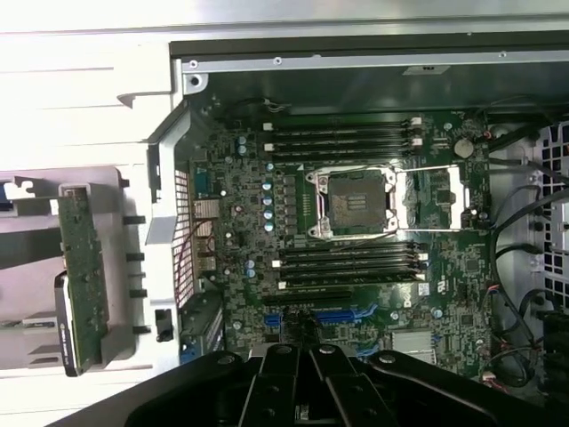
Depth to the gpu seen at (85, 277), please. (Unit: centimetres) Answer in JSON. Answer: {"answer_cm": 31.2}
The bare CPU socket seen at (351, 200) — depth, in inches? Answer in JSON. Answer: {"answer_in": 14.1}
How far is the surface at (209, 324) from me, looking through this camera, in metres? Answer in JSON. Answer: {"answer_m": 0.286}
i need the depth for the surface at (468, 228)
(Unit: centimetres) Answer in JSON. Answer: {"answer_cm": 36.2}
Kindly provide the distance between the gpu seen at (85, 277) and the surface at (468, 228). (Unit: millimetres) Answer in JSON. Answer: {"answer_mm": 377}
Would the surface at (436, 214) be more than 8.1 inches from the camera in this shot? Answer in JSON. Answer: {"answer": true}
